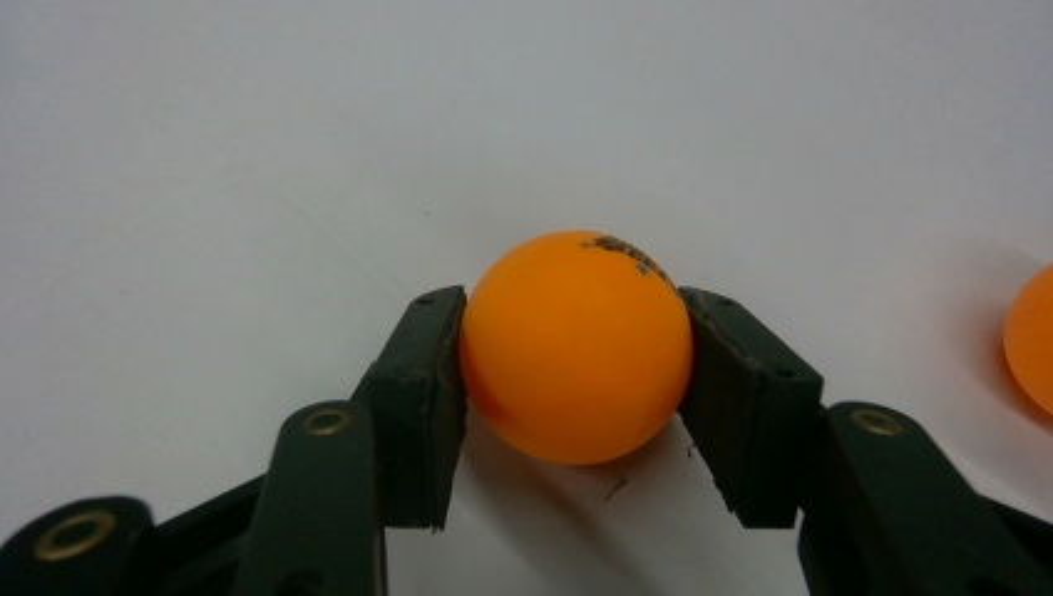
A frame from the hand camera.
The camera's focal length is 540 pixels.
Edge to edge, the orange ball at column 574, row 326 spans 3.3 centimeters.
